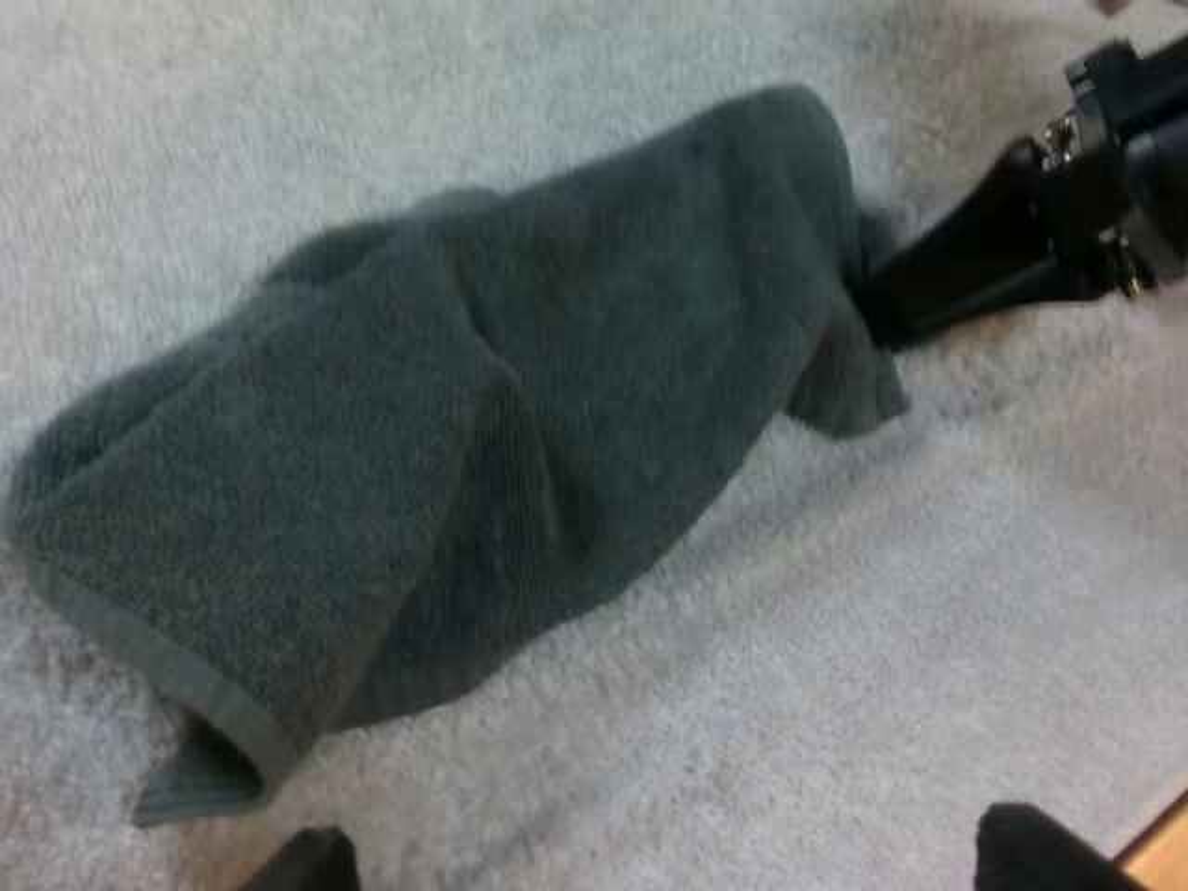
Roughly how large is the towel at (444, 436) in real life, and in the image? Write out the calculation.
Real size ≈ 24.4 cm
Edges: (86, 631), (856, 212)
Apparent size = √((856 − 86)² + (631 − 212)²) = 877 px
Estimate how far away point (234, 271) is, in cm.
30.2
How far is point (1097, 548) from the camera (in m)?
0.382
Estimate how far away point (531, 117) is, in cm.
34.4
